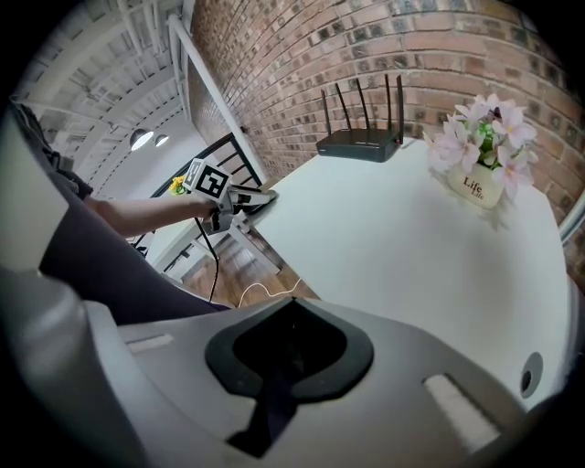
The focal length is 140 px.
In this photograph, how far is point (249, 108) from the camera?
964mm

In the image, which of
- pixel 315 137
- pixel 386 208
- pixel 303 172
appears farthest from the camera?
pixel 315 137

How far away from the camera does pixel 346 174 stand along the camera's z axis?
341 mm

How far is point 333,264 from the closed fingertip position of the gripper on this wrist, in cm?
11.7

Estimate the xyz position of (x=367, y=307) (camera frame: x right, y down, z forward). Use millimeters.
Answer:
(90, 99, 149)

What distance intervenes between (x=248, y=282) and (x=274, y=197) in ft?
3.350

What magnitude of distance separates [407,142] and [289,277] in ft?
3.505

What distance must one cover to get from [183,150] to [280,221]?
17.390 ft

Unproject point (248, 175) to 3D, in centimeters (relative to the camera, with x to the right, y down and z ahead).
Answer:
(-64.1, -71.8, 171.0)

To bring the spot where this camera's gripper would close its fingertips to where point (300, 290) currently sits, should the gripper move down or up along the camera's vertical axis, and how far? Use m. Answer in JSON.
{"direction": "down", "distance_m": 0.389}

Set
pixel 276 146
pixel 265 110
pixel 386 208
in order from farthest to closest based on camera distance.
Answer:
pixel 276 146
pixel 265 110
pixel 386 208

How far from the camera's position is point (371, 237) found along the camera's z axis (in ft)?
0.683

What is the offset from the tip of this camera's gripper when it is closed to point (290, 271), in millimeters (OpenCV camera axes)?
(-44, 291, 974)

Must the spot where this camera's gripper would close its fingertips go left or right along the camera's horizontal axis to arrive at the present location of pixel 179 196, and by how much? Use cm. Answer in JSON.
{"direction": "left", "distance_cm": 23.5}

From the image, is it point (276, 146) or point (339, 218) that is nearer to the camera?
point (339, 218)

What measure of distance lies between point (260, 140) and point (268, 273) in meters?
1.329

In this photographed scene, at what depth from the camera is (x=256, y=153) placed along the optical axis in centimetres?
159.3

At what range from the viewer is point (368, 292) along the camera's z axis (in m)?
0.160

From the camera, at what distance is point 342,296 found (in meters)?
0.170

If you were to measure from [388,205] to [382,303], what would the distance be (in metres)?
0.177

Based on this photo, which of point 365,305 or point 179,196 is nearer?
point 365,305

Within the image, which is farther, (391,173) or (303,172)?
(303,172)

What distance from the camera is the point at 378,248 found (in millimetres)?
192

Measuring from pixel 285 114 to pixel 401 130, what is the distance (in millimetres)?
768

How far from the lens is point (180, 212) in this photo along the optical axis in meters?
0.233

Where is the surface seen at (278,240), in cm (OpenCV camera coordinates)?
(-3.7, 2.4, 27.7)

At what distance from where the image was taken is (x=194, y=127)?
319.6 cm
